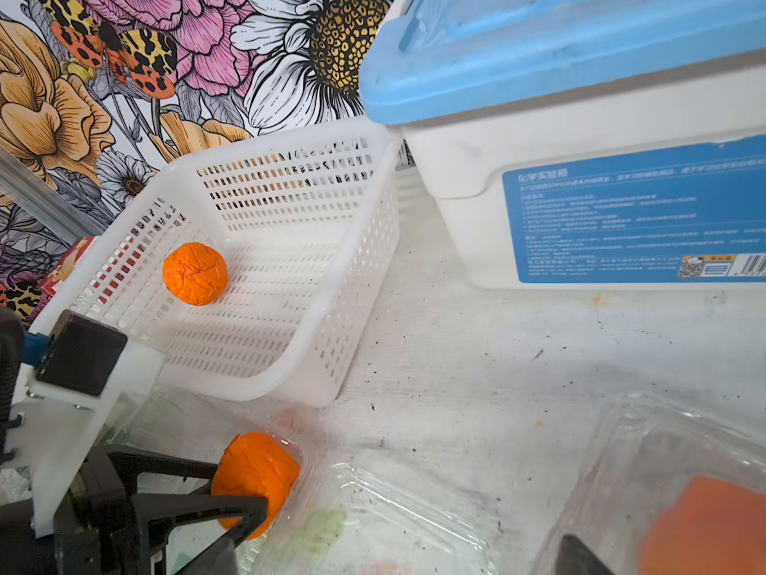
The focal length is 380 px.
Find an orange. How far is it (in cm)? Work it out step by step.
Location: (194, 269)
Edges: (173, 293), (219, 254)
Apparent size = √((219 - 173)² + (293 - 254)²) = 60 px
True size ≈ 6.7 cm
Depth = focal length · true size / apparent size = 380 · 6.7 / 60 = 42.4 cm
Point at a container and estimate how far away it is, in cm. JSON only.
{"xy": [649, 134], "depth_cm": 18.5}
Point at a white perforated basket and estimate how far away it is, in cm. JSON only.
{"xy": [287, 198], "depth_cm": 45.3}
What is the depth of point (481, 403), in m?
0.278
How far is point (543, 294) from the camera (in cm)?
30.7
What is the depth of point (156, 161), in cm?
60.2
